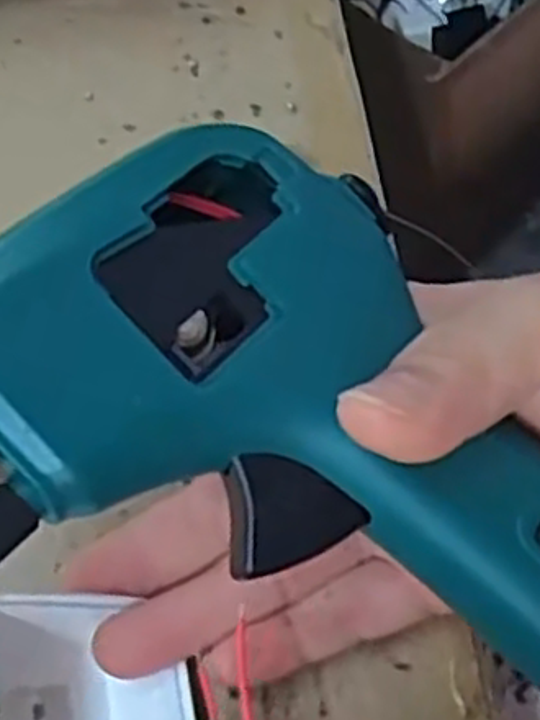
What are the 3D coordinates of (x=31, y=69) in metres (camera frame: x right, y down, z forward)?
(-0.075, -0.092, 0.335)

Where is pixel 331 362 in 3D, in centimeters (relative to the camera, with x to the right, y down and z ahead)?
(1.2, 0.0, 20.6)

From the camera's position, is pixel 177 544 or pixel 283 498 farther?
pixel 177 544

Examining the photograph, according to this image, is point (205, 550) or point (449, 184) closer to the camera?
point (205, 550)

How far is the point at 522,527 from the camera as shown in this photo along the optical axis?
21.1 cm

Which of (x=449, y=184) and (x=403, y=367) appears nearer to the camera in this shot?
(x=403, y=367)

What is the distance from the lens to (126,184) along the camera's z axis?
201 mm

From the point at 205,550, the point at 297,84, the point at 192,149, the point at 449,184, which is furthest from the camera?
the point at 449,184

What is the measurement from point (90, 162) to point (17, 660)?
0.15 meters

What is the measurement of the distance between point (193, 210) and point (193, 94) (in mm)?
117

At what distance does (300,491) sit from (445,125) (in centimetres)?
70.3

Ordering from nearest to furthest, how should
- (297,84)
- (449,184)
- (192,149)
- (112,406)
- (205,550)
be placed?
(112,406) < (192,149) < (205,550) < (297,84) < (449,184)

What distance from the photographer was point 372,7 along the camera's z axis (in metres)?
1.00

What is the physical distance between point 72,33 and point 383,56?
494mm

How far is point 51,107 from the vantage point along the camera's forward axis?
330mm

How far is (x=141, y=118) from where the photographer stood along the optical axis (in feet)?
1.06

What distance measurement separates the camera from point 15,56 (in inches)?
13.30

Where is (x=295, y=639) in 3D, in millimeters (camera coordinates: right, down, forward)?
(6, 62, 239)

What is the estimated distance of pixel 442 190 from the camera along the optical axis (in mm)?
917

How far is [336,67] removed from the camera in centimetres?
32.8

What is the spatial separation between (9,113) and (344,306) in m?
0.17

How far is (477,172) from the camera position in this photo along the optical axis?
37.11 inches

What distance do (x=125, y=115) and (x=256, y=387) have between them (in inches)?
6.03
